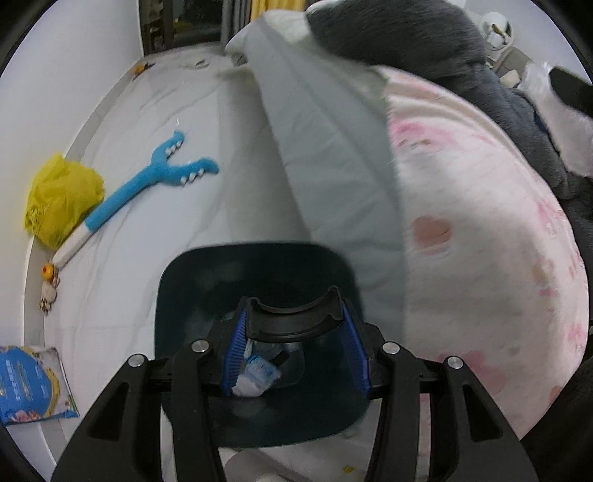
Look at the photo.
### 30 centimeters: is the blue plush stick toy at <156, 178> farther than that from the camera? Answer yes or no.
yes

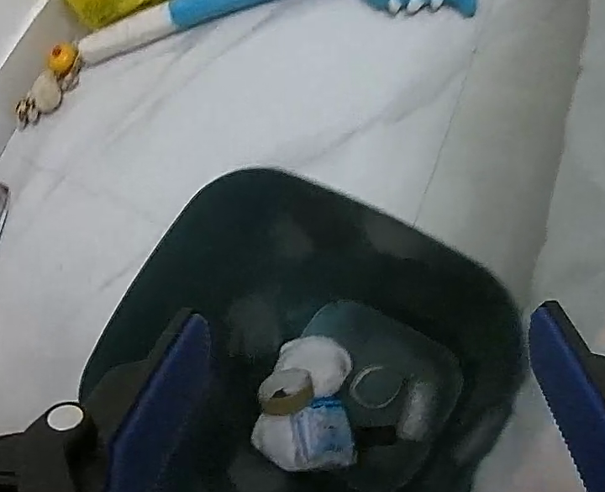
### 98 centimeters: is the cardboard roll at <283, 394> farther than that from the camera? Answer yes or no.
no

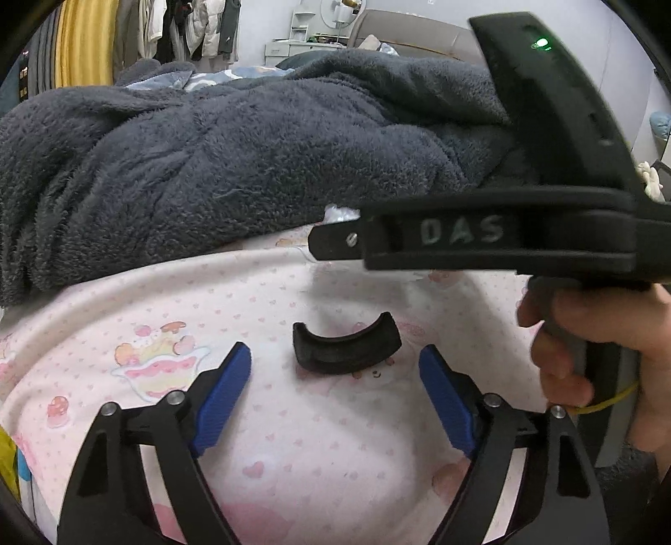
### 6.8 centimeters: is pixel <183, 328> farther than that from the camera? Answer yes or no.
yes

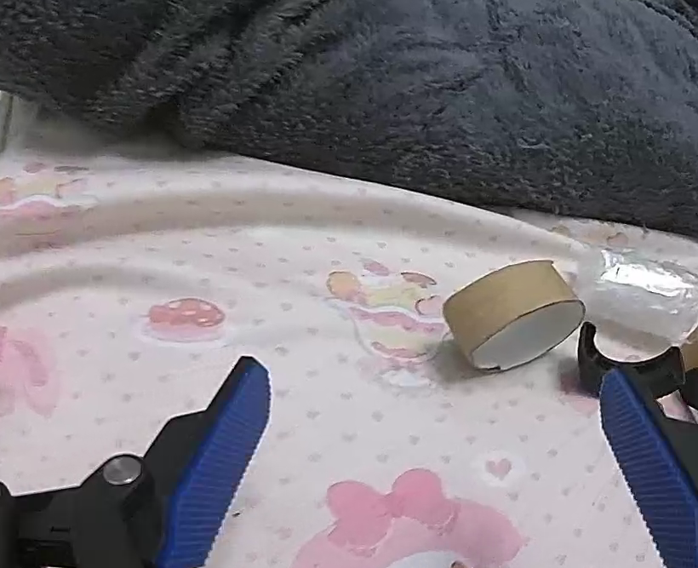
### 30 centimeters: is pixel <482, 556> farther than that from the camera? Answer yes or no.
no

